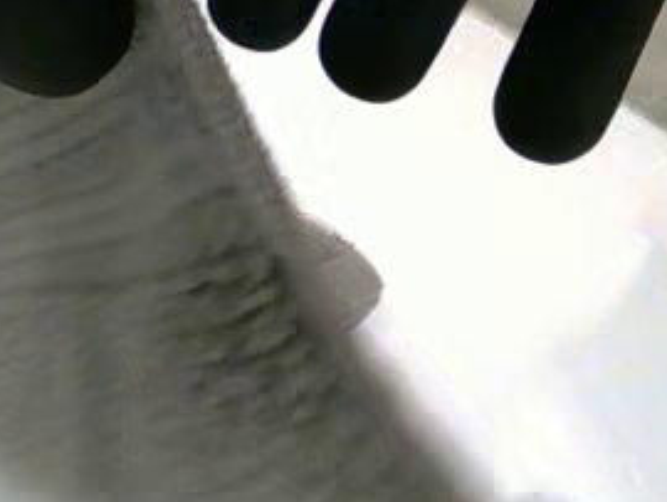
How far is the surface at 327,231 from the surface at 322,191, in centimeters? approximately 2.9 cm
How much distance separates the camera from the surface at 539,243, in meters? approximately 0.485 m
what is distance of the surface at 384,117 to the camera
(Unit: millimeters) approximately 530 mm
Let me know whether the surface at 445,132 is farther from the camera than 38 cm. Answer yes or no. yes
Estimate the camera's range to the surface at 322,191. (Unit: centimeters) approximately 44.5 cm
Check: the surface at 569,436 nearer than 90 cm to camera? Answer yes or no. yes
